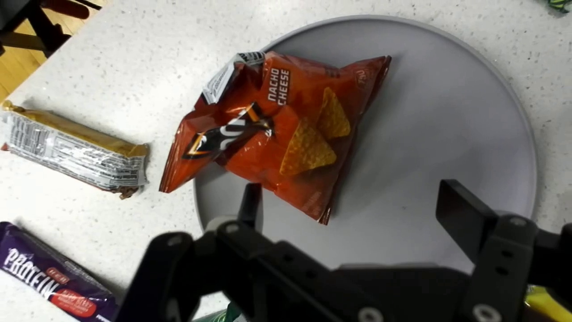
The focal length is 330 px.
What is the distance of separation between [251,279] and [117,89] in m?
0.241

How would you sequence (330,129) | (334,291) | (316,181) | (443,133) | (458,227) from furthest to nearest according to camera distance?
(443,133)
(316,181)
(330,129)
(458,227)
(334,291)

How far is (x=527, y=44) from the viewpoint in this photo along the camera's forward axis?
0.782ft

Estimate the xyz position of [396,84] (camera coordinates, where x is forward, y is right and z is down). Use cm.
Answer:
(24.9, 8.2, -5.6)

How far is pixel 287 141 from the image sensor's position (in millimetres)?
206

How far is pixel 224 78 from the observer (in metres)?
0.208

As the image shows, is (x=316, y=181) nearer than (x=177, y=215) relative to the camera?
Yes

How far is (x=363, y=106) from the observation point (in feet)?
0.735

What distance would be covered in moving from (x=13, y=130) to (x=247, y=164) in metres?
0.198

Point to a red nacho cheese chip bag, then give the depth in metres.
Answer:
(267, 130), 0.208 metres

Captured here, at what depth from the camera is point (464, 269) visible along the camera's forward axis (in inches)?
10.86

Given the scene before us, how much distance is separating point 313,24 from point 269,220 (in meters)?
0.163

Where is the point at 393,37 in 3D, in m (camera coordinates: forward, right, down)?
(0.238, 0.076, -0.087)

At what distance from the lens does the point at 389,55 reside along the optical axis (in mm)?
228

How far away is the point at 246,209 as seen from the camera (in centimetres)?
13.2

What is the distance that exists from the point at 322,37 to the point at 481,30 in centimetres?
11.7

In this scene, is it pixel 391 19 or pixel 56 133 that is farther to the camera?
pixel 56 133

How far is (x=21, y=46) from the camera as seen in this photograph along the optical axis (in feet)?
1.210
